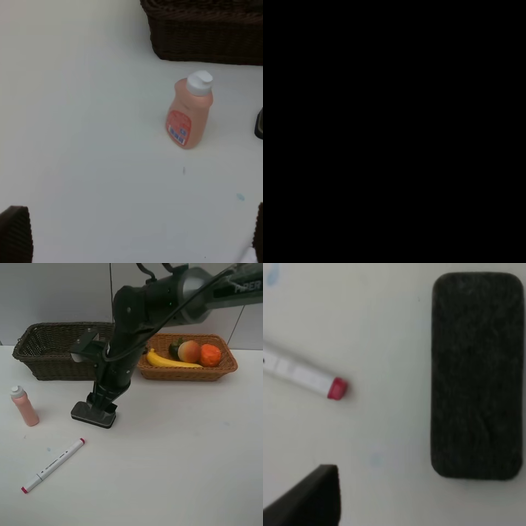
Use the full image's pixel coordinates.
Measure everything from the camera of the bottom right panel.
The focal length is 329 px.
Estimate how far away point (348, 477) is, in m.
0.20
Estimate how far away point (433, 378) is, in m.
0.18
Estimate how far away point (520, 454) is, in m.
0.19
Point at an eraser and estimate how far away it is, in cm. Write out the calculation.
Pixel: (478, 374)
Opposite edges: (431, 375), (522, 376)
Size in pixels = sqrt((522 - 431)**2 + (376 - 375)**2) = 91 px
Real size ~ 5.0 cm
Depth = focal length * real size / size in pixels = 329 * 5.0 / 91 = 18.1 cm
